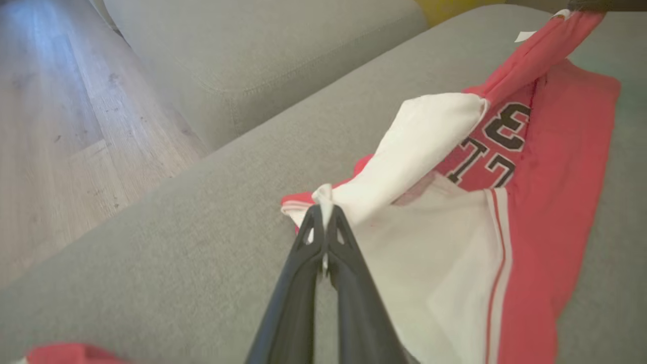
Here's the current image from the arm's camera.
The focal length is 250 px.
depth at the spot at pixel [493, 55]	0.351 m
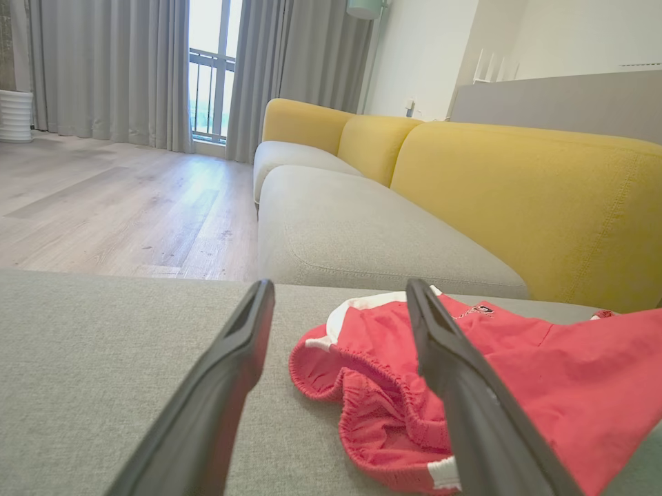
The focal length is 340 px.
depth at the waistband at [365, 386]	0.220 m
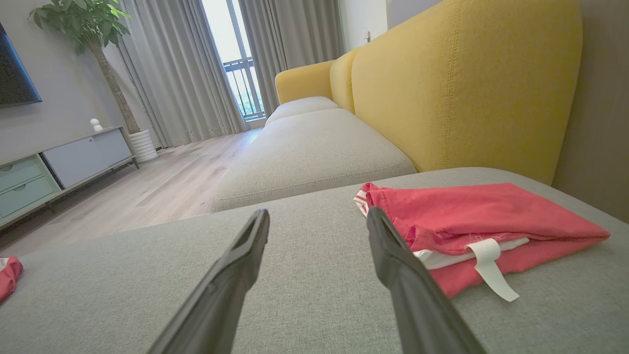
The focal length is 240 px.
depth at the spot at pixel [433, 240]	0.213 m
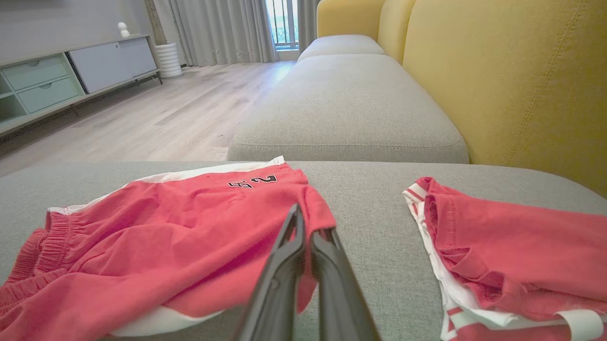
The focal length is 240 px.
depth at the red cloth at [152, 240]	0.195 m
